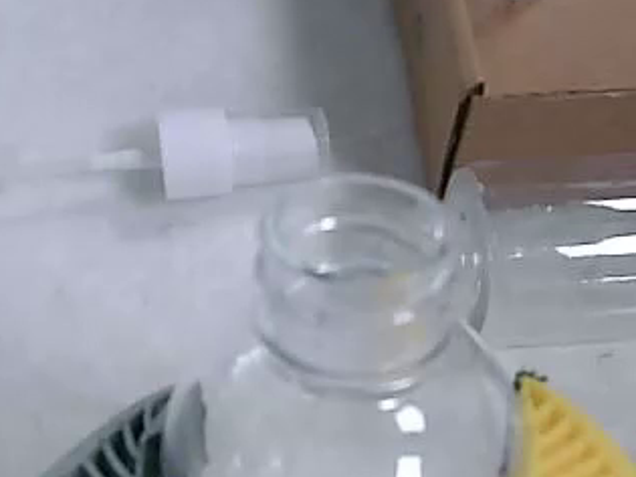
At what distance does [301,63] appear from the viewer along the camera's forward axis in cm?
26.2

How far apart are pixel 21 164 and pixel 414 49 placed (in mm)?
109

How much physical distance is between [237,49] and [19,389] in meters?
0.11

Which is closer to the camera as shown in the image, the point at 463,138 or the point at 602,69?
the point at 463,138

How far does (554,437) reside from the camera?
0.11 metres

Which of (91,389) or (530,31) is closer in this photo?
(91,389)

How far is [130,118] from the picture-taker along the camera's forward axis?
25.1cm

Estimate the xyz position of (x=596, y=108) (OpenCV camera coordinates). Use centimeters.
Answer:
(6.1, -2.8, 20.1)

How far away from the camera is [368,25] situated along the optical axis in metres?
0.27

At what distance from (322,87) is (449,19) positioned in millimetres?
63

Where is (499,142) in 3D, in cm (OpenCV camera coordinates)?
(4.1, -2.2, 20.7)

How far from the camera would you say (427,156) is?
23.4 centimetres

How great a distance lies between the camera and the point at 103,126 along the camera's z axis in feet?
0.82

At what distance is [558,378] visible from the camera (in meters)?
0.22

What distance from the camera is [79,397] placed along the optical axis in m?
0.21

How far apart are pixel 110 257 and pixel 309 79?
7.7 centimetres

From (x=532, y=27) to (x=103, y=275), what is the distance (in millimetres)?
141

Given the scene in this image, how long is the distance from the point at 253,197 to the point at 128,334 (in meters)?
0.05

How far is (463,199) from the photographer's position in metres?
0.22

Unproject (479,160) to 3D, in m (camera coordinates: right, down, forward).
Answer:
(0.037, -0.018, 0.212)
